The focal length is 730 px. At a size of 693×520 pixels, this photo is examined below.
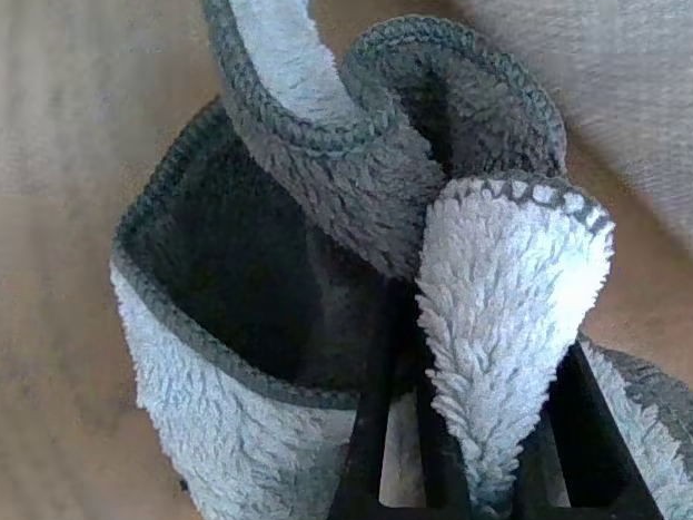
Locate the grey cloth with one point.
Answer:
(226, 433)

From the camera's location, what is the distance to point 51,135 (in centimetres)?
19.7

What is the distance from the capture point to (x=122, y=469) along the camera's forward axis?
0.20 meters

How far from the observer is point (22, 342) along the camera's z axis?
0.19 metres

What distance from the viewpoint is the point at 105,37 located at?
202mm

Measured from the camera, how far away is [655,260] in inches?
10.36

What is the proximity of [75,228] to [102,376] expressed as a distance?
0.04m

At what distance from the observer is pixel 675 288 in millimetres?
268

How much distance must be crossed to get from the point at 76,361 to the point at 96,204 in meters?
0.04

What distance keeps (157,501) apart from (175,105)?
11.2cm

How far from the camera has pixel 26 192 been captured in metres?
0.20

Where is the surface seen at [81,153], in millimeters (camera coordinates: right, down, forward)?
(-69, -28, 200)

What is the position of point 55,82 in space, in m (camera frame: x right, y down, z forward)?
(-0.075, -0.045, 0.198)

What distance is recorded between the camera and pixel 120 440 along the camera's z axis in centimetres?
20.3
